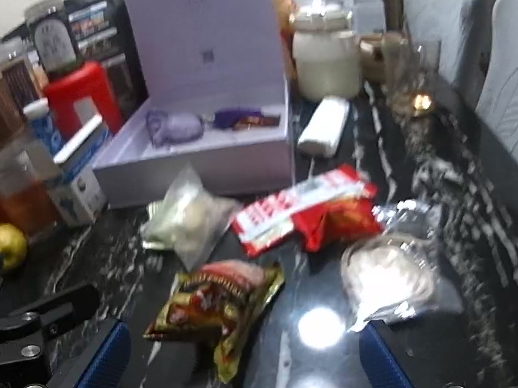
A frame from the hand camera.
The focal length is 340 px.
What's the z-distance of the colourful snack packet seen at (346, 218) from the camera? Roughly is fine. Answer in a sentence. The colourful snack packet seen at (346, 218) lies at roughly 26 centimeters from the camera.
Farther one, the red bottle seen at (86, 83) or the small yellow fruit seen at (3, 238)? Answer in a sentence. Looking at the red bottle seen at (86, 83) and the small yellow fruit seen at (3, 238), the one further back is the red bottle.
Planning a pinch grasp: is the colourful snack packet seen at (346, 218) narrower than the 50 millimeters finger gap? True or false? True
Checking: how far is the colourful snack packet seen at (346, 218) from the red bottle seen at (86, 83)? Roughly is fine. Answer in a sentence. The real-world distance between the colourful snack packet seen at (346, 218) and the red bottle seen at (86, 83) is approximately 37 centimeters.
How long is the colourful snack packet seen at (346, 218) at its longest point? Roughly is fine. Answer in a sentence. The longest side of the colourful snack packet seen at (346, 218) is approximately 6 centimeters.
